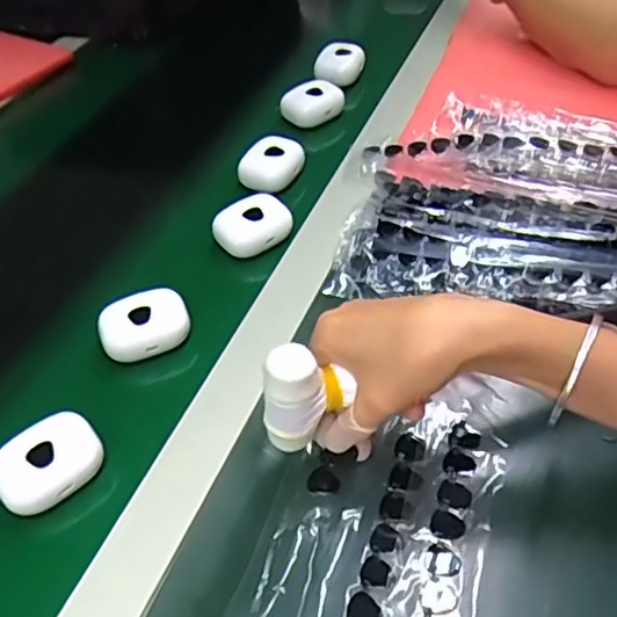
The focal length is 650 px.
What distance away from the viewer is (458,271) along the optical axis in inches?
16.87

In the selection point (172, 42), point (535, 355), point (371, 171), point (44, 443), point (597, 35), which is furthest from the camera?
point (172, 42)

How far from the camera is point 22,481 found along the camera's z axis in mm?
358

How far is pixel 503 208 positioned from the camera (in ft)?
1.44

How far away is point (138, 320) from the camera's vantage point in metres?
0.44

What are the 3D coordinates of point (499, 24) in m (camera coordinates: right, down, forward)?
(0.196, -0.291, 0.664)

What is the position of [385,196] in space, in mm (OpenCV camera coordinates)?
(55, -80, 466)

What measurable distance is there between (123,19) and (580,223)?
58.2cm

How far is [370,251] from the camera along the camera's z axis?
448mm

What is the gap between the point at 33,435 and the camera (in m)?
0.38

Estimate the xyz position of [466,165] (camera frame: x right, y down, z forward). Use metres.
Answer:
(0.128, -0.116, 0.523)

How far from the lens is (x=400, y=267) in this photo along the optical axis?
0.44 metres

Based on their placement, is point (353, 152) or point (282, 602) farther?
point (353, 152)

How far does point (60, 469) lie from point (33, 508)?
0.03 meters

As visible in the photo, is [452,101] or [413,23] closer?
[452,101]

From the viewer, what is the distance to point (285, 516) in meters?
0.35

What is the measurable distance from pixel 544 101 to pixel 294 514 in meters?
0.49

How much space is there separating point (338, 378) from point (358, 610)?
0.11m

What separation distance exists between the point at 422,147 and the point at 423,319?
0.27 m

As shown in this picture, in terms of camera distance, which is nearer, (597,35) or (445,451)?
(445,451)

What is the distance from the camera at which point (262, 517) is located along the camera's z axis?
35.2 cm

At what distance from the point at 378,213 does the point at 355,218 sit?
0.072ft

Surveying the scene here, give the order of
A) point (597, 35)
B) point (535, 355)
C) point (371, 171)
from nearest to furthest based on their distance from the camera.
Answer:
point (535, 355) < point (371, 171) < point (597, 35)
